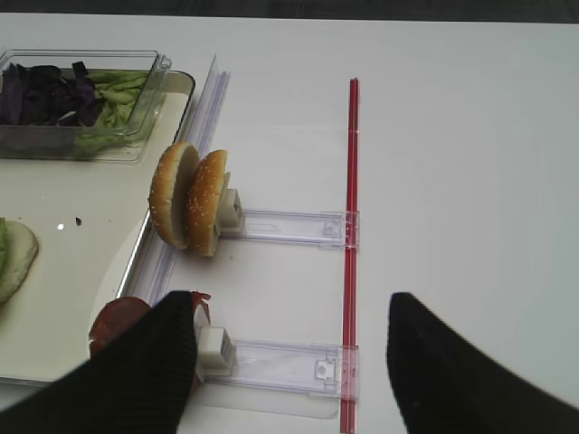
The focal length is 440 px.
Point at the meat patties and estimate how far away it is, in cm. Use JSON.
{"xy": [122, 320], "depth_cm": 31.0}
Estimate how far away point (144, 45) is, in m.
0.610
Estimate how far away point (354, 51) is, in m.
0.589
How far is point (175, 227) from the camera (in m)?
0.349
